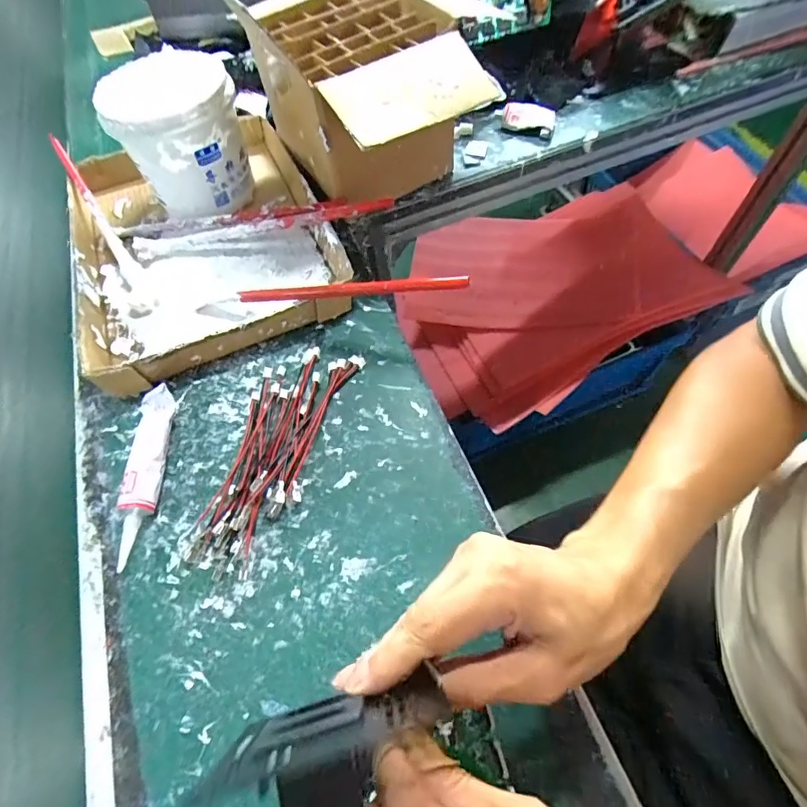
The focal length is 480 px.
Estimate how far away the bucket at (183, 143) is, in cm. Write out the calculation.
Opposite edges: (164, 50), (199, 218)
Real span ≈ 17.8 cm
Span in pixels = √((199 − 164)² + (218 − 50)²) = 172 px
Distance from the camera = focal length × real span ÷ span in pixels = 480 × 17.8 ÷ 172 = 49.7 cm
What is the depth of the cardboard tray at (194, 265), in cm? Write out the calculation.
Opposite edges: (78, 356), (346, 253)
Real span ≈ 29.9 cm
Span in pixels = √((346 − 78)² + (356 − 253)²) = 287 px
Distance from the camera = focal length × real span ÷ span in pixels = 480 × 29.9 ÷ 287 = 50.0 cm
